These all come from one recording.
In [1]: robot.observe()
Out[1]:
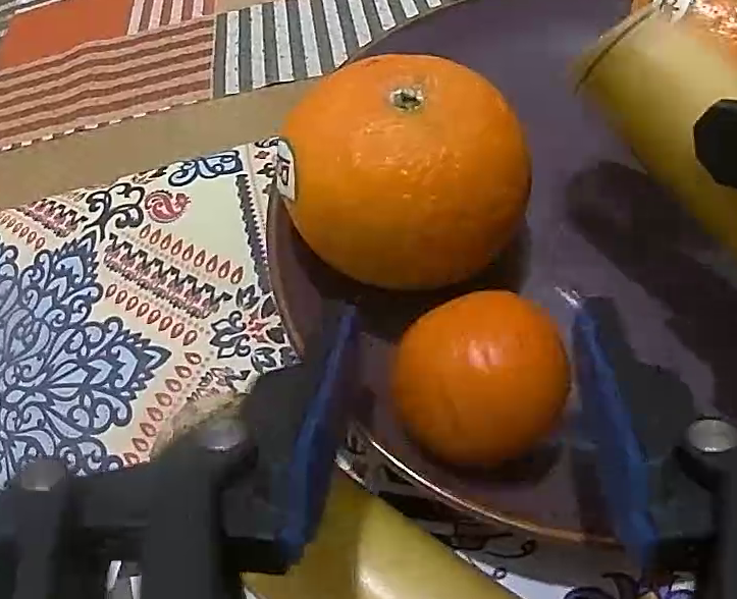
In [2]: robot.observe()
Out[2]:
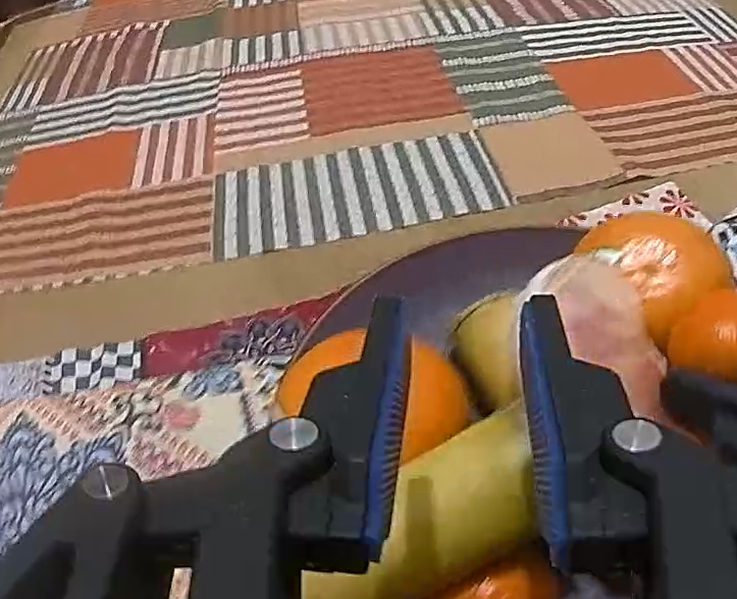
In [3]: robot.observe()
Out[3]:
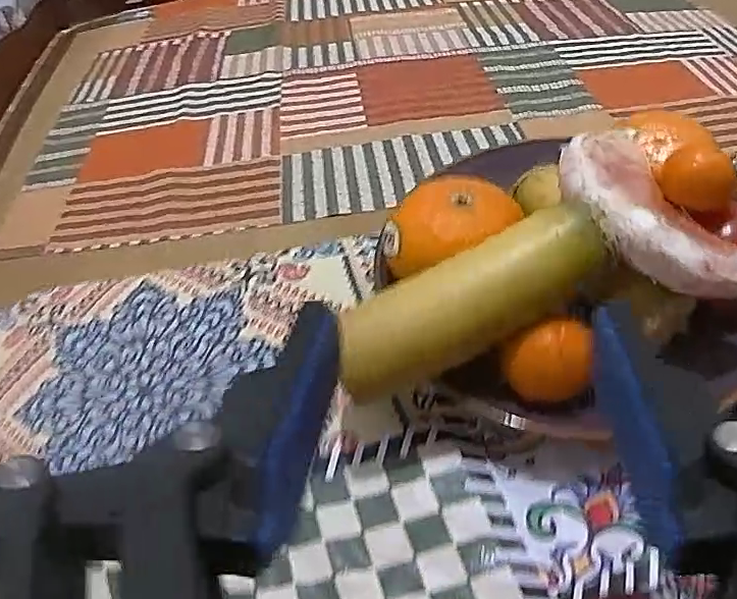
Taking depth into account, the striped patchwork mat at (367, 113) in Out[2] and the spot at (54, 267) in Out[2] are 15.3 inches apart.
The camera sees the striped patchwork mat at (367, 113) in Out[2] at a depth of 27.3 inches.
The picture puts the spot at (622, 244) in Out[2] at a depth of 8.0 inches.
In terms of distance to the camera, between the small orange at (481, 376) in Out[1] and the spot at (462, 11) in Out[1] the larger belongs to the spot at (462, 11) in Out[1].
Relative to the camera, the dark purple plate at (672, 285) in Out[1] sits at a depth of 6.3 inches.
